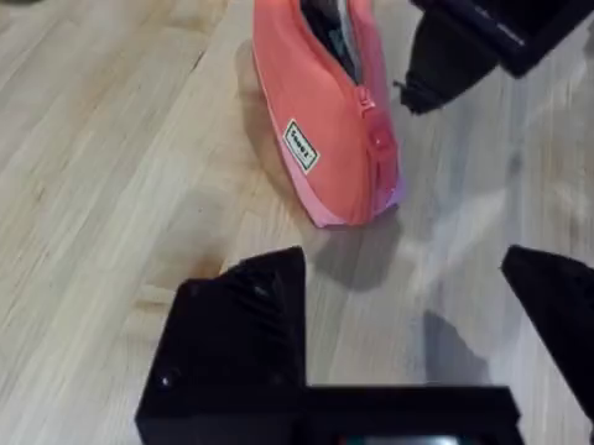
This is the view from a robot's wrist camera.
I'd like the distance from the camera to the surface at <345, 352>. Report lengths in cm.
~29.7 centimeters.
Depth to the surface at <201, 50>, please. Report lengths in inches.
~16.3 inches.
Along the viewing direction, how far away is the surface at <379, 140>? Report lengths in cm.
~27.1 centimeters.
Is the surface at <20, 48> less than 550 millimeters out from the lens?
Yes.
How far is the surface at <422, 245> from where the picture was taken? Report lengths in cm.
~33.8 centimeters.
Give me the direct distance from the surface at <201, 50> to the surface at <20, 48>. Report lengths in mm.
~156 millimeters.
